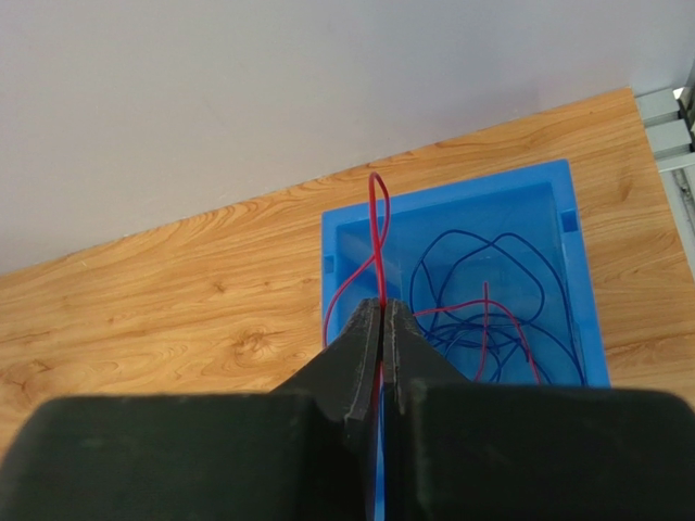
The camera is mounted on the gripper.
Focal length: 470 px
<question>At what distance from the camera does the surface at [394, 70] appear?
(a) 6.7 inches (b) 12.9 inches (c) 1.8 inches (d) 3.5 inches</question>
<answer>(b) 12.9 inches</answer>
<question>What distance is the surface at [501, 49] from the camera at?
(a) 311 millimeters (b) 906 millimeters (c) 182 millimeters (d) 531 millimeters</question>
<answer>(a) 311 millimeters</answer>
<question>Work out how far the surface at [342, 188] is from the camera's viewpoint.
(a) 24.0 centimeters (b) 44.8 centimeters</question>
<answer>(b) 44.8 centimeters</answer>
